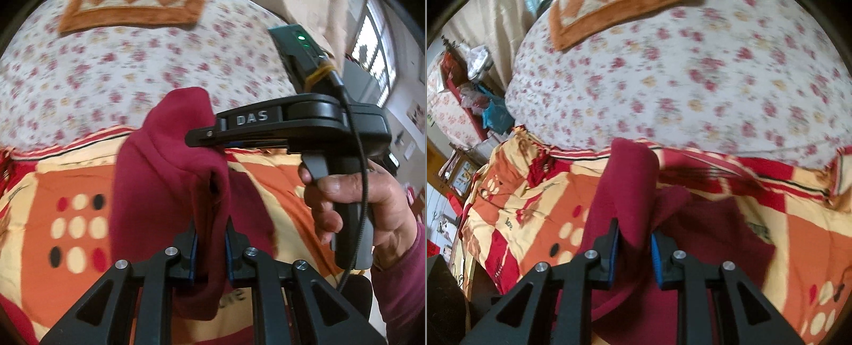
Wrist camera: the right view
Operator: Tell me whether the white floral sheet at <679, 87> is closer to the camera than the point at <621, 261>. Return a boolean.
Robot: false
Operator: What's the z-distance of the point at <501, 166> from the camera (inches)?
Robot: 19.2 in
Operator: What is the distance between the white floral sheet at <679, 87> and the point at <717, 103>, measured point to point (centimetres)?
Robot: 7.3 cm
